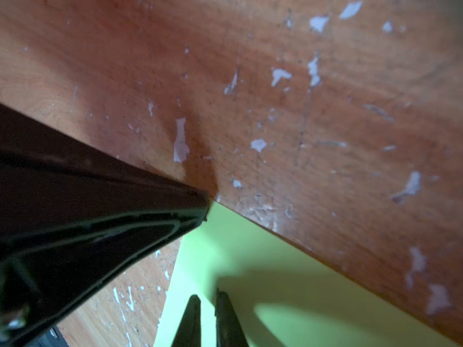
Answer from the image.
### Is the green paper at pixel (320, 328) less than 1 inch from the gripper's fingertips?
no

